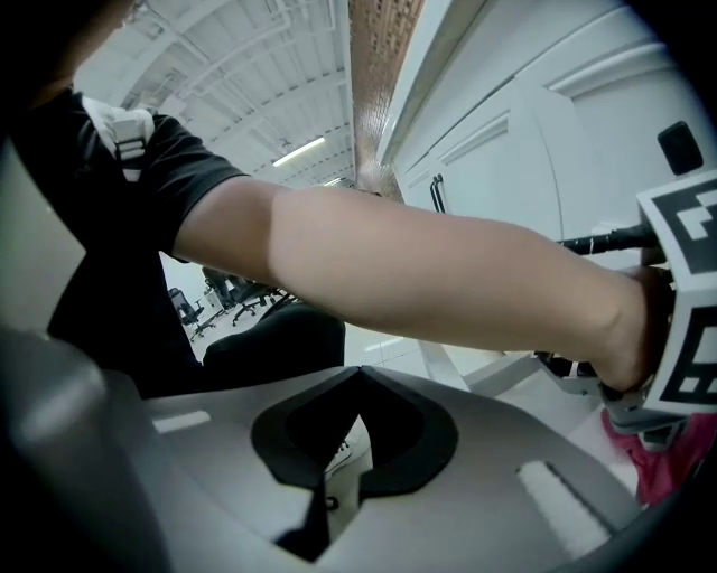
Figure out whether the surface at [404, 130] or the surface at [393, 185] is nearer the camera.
the surface at [404, 130]
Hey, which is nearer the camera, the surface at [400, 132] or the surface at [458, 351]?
the surface at [400, 132]
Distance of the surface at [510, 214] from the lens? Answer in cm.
20.0 cm
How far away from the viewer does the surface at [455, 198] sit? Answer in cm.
33.3 cm
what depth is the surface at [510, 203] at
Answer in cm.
19.0 cm
